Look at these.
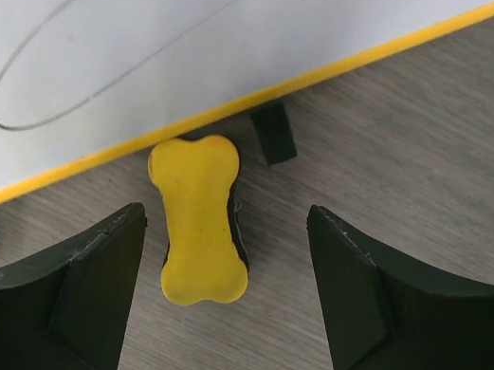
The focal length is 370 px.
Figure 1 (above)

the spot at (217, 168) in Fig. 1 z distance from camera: 153 millimeters.
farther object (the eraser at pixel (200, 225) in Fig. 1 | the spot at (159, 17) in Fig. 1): The eraser at pixel (200, 225) in Fig. 1.
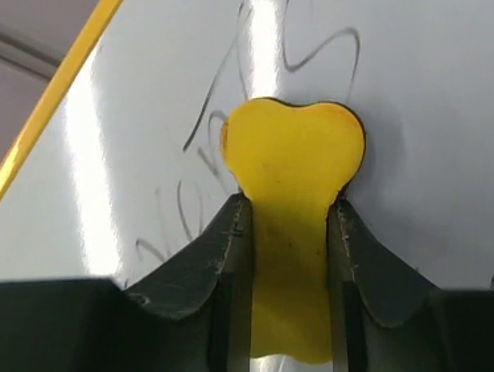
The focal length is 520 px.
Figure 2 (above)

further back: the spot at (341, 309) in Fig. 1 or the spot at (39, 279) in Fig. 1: The spot at (341, 309) in Fig. 1.
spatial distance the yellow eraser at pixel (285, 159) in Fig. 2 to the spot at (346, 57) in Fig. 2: 42 millimeters.
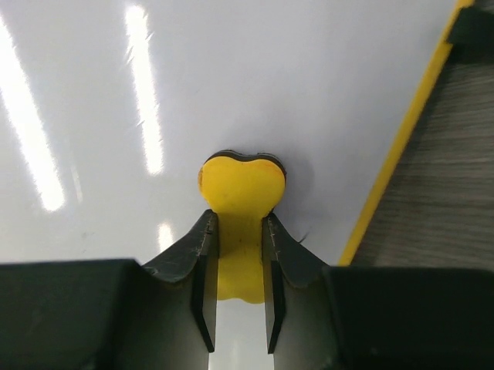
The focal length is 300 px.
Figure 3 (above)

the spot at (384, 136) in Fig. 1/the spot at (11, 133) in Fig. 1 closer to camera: The spot at (11, 133) in Fig. 1.
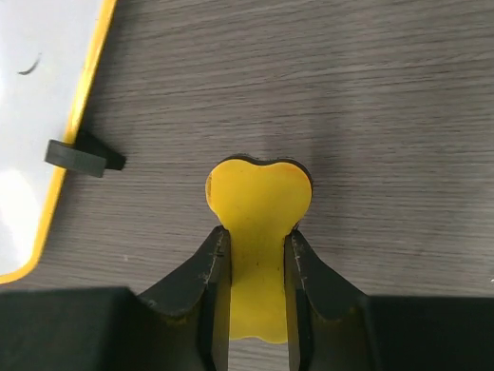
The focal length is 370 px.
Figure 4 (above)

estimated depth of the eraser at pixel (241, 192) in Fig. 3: 131 millimeters.
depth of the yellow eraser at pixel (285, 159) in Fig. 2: 130 millimeters.
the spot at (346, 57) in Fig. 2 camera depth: 150 millimeters.
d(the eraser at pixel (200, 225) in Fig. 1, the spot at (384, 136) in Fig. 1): 93 millimeters.
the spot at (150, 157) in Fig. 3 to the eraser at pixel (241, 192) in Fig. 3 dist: 62 millimeters.
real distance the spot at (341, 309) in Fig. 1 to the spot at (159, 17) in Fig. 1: 104 millimeters.
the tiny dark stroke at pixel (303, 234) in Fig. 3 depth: 158 millimeters.
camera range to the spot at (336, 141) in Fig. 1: 172 millimeters.
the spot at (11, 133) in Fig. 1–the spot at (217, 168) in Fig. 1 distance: 77 millimeters.
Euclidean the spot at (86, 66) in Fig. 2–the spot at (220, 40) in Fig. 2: 42 millimeters.
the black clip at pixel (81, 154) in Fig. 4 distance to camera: 211 millimeters.
